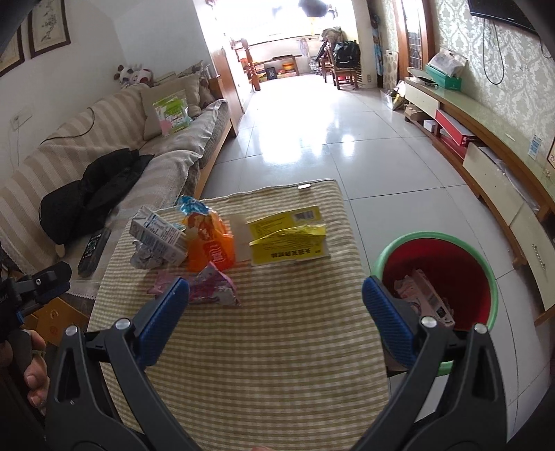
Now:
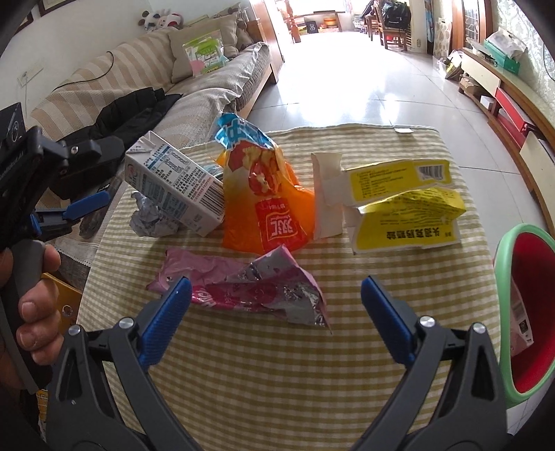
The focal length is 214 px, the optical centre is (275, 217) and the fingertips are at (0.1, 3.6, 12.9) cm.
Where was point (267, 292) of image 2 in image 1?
[210, 290]
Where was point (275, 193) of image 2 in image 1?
[213, 238]
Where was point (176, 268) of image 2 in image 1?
[163, 282]
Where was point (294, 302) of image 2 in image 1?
[222, 293]
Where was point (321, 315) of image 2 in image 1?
[235, 298]
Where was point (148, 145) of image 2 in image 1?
[144, 214]
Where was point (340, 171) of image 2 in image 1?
[246, 224]
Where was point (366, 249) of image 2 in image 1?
[259, 264]
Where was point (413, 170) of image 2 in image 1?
[290, 217]
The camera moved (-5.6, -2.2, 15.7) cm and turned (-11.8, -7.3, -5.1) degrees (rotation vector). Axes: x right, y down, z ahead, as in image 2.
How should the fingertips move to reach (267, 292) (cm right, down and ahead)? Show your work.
Same point in image 1: (210, 290)
Lens distortion: small
Corrected for the turn = (210, 290) rotated by (11.8, 7.3, 5.1) degrees = (237, 238)
Shift in y = 238 - 292 = -54 px
Pixels from centre = 238 - 217 = 21 px
Depth = (focal length * move down - pixels from centre * move ahead) / shift = (214 * (-2.2) - 21 * 15.7) / (-54) = (-470.8 - 329.7) / (-54) = -800.5 / (-54) = 14.8 cm
Right of the camera: about -0.6 cm
Down from the camera: about 5.4 cm
Offset = (right, down, depth) - fingertips = (-0.6, 5.4, 14.8) - (0.1, 3.6, 12.9) = (-0.7, 1.8, 1.9) cm
Is that point where the fingertips would close? no
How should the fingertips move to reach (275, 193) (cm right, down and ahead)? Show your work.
Same point in image 1: (213, 238)
Lens distortion: too large to triangulate
Depth by eye: about 17.4 cm
Right of the camera = (x - centre x) * depth / focal length = (275 - 275) * 17.4 / 214 = 0.0 cm
Down from the camera = (y - centre y) * depth / focal length = (193 - 217) * 17.4 / 214 = -2.0 cm
Offset = (right, down, depth) - fingertips = (0.0, -2.0, 17.4) - (0.1, 3.6, 12.9) = (-0.1, -5.6, 4.5) cm
Is that point where the fingertips would close? no
